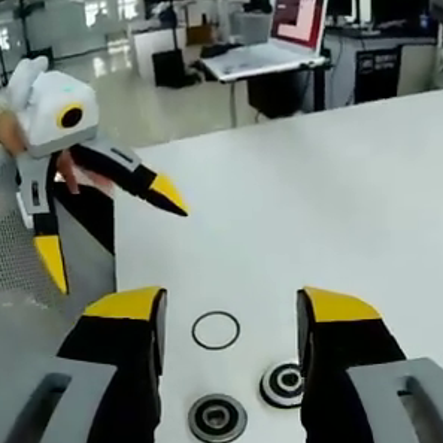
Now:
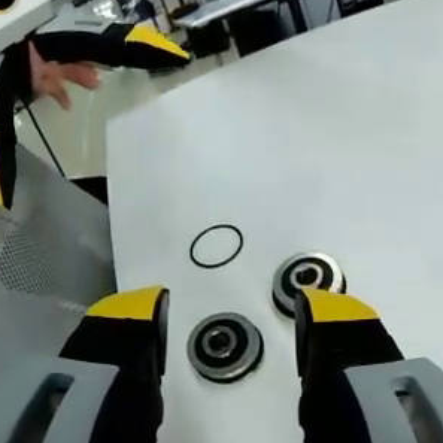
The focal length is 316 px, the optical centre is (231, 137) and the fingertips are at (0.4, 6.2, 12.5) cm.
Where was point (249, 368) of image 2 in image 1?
[237, 439]
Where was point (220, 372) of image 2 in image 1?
[215, 438]
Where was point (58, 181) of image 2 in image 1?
[67, 218]
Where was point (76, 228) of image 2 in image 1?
[84, 273]
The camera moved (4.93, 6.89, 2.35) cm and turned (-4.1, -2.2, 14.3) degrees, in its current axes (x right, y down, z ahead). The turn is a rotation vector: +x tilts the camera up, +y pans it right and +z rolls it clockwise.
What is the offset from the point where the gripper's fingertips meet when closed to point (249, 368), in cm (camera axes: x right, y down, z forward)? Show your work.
In image 1: (237, 439)
Lens distortion: too large to triangulate
Estimated depth ≈ 13.5 cm
Right of the camera ≈ 0.9 cm
Down from the camera ≈ 12.3 cm
Offset = (right, down, depth) - fingertips = (0.9, 12.3, 13.5) - (0.4, 6.2, 12.5) = (0.5, 6.1, 1.0) cm
Is that point where the fingertips would close? no
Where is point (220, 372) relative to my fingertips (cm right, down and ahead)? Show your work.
In image 1: (215, 438)
Lens distortion: too large to triangulate
Estimated depth ≈ 13.2 cm
Right of the camera ≈ -0.6 cm
Down from the camera ≈ 12.3 cm
Offset = (right, down, depth) - fingertips = (-0.6, 12.3, 13.2) - (0.4, 6.2, 12.5) = (-1.0, 6.1, 0.7) cm
Is that point where the fingertips would close? no
